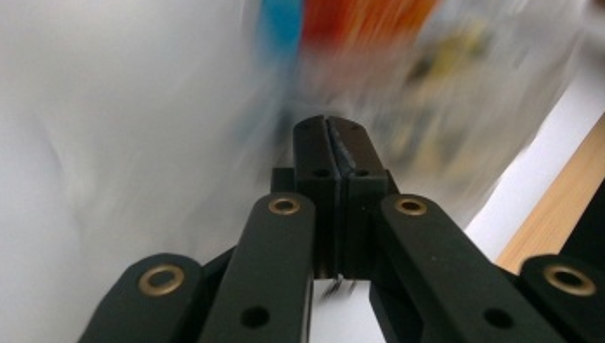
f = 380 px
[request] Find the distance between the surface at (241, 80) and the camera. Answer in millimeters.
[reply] 172
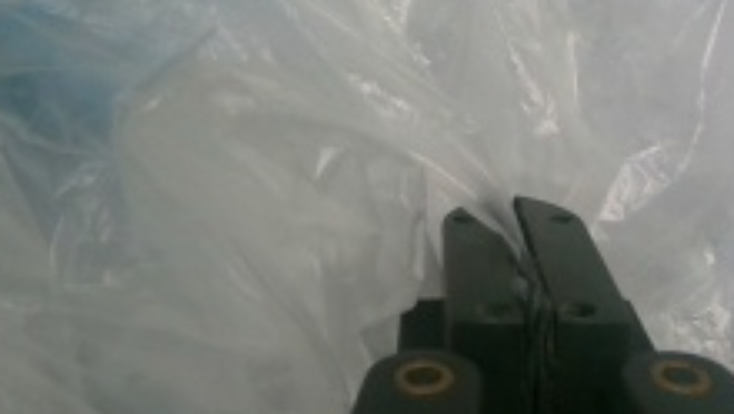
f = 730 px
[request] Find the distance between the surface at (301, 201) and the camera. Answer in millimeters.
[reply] 127
